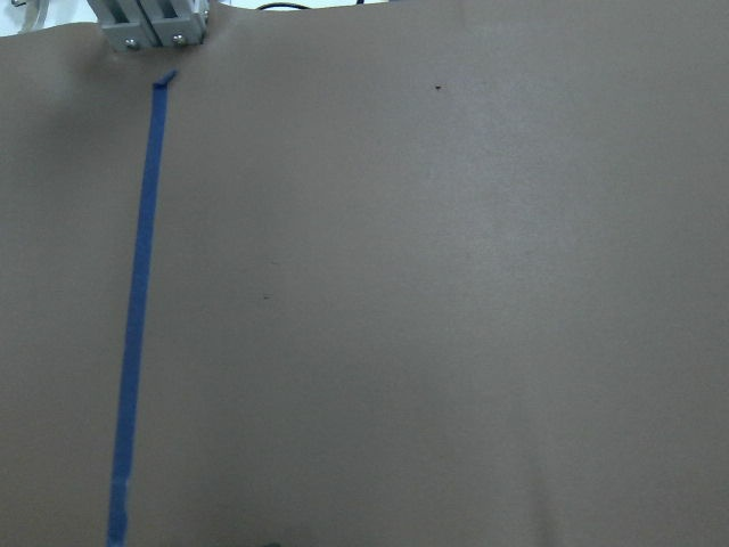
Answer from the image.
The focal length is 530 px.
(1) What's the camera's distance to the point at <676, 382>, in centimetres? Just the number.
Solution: 27.4
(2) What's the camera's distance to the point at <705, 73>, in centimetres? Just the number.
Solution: 34.2
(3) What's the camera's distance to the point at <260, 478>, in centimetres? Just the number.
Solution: 26.7
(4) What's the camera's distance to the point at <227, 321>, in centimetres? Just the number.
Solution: 29.8
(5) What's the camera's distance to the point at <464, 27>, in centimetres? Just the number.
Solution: 36.5
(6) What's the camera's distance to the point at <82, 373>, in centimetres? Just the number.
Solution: 29.1
